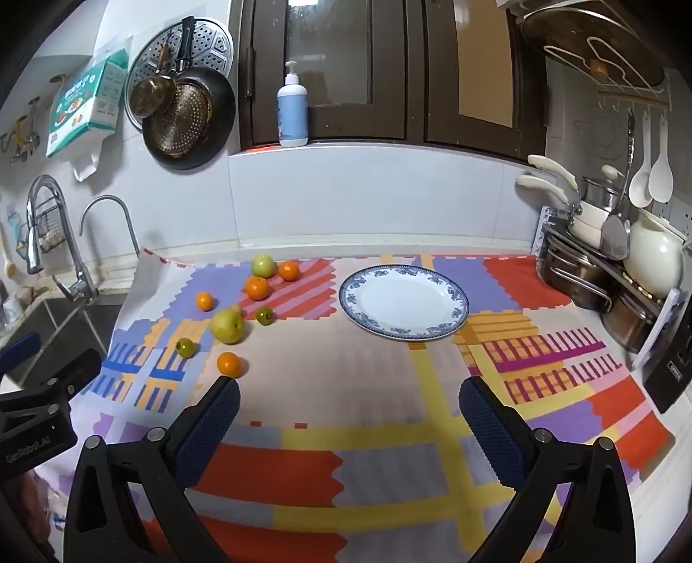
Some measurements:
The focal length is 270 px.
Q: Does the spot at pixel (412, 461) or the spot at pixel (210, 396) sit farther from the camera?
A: The spot at pixel (412, 461) is deeper.
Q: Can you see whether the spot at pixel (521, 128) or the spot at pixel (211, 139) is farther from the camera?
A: The farther one is the spot at pixel (521, 128).
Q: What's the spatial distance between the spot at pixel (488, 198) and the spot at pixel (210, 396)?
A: I'd say 61.1 cm.
